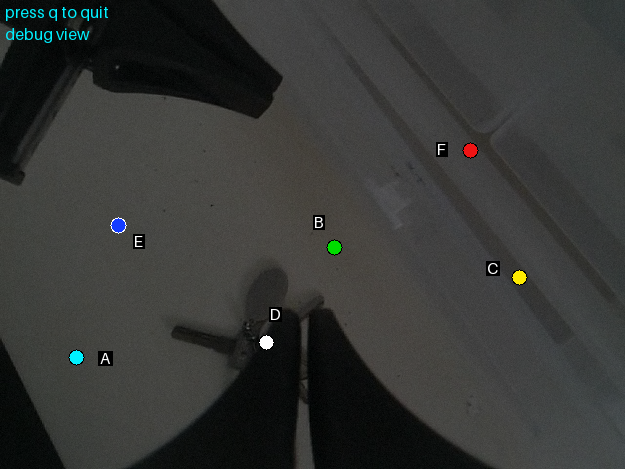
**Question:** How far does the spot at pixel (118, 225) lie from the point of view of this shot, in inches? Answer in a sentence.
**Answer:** The camera depth at the spot at pixel (118, 225) is 13.3 inches.

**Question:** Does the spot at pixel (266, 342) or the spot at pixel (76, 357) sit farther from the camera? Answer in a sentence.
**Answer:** Given the spot at pixel (266, 342) and the spot at pixel (76, 357), the farther one from the lens is the spot at pixel (76, 357).

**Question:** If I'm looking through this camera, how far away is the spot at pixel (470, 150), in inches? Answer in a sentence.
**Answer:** In this image, the depth of the spot at pixel (470, 150) is roughly 9.7 inches.

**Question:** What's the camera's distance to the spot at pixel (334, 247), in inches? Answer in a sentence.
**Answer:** Relative to the camera, the spot at pixel (334, 247) sits at a depth of 13.9 inches.

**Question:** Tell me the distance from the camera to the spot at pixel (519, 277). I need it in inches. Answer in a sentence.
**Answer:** Relative to the camera, the spot at pixel (519, 277) sits at a depth of 10.7 inches.

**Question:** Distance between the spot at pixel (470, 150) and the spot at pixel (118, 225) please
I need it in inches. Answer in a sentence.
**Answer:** Going straight from the spot at pixel (470, 150) to the spot at pixel (118, 225) covers 9.3 inches.

